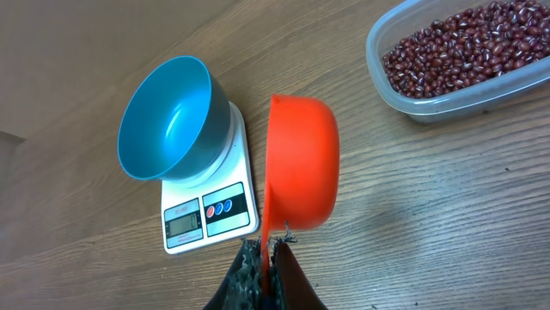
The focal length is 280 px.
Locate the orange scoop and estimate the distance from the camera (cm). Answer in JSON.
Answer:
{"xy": [301, 164], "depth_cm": 9.4}

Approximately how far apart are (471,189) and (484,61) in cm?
11.1

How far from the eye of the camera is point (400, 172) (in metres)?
0.283

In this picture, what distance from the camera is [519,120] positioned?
0.247 m

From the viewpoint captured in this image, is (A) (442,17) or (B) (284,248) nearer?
(B) (284,248)

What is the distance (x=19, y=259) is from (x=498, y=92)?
0.892 metres

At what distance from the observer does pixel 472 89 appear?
208mm

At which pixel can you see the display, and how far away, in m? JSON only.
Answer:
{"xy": [182, 226], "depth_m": 0.382}

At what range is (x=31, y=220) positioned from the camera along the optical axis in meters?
0.658

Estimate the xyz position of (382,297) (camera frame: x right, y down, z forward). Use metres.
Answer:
(0.101, 0.132, 0.254)

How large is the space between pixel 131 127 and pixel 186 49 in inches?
9.62

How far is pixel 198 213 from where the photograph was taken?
37.3 centimetres

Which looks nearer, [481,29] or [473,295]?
[473,295]

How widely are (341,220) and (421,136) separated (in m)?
0.119

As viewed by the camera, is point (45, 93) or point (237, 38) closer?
point (237, 38)

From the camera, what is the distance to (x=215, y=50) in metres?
0.512

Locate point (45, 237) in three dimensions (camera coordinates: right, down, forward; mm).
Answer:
(-489, 180, 597)

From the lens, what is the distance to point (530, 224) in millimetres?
221

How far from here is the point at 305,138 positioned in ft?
0.316
